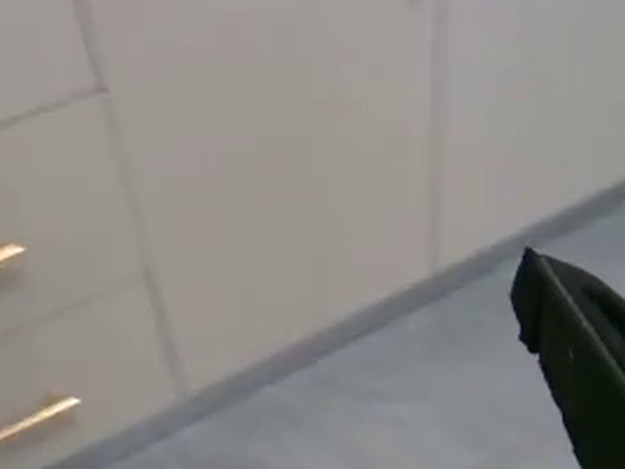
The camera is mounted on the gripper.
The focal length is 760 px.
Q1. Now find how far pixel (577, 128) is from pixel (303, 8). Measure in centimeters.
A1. ~59.9 cm

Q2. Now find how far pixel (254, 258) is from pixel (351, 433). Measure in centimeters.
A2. ~26.6 cm

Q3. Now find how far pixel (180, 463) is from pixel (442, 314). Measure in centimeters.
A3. ~44.9 cm

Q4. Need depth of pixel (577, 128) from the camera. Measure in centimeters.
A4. ~126.1 cm

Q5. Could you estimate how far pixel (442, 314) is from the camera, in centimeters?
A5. ~116.6 cm

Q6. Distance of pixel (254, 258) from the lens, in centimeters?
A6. ~97.5 cm

